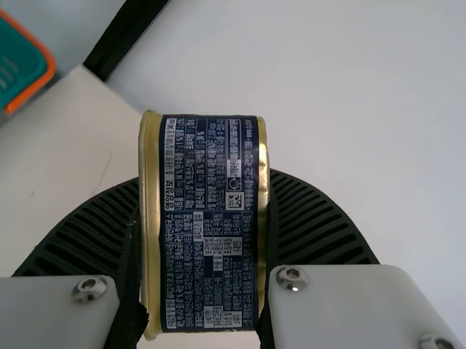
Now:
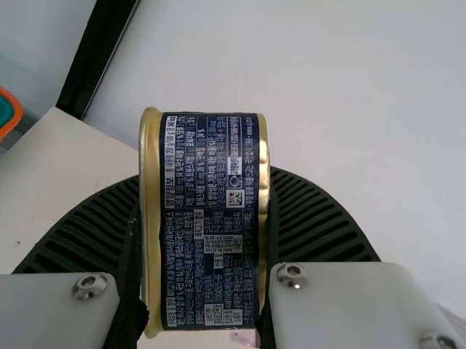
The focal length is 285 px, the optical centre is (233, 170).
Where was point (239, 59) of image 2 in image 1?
[269, 54]
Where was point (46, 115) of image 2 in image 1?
[72, 73]
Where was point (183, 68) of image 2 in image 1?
[214, 52]
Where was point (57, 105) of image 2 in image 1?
[84, 63]
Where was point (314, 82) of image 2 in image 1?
[337, 90]
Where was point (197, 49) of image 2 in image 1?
[231, 35]
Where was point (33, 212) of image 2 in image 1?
[50, 167]
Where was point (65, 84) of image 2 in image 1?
[96, 46]
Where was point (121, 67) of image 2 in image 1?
[153, 38]
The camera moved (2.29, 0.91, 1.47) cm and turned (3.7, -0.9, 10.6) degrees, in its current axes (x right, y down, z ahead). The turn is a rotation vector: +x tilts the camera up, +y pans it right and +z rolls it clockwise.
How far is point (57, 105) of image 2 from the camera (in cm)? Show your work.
In image 1: (84, 63)
Lens distortion: small
Without the rotation = (84, 63) rotated by (-3.7, 0.9, -10.6) degrees = (77, 112)
Shift in x = 77 - 57 = 20 px
Pixels from centre = 77 - 233 = -156 px
Depth = (focal length * move right - pixels from centre * move ahead) / shift = (285 * 2.29 - (-156) * 1.47) / 20 = (652.65 - (-229.32)) / 20 = 881.97 / 20 = 44.1 cm
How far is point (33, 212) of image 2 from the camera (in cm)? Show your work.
In image 1: (50, 167)
Lens distortion: small
Without the rotation = (50, 167) rotated by (-3.7, 0.9, -10.6) degrees = (60, 218)
Shift in x = 60 - 33 = 27 px
Pixels from centre = 60 - 233 = -173 px
Depth = (focal length * move right - pixels from centre * move ahead) / shift = (285 * 2.29 - (-173) * 1.47) / 27 = (652.65 - (-254.31)) / 27 = 906.96 / 27 = 33.6 cm
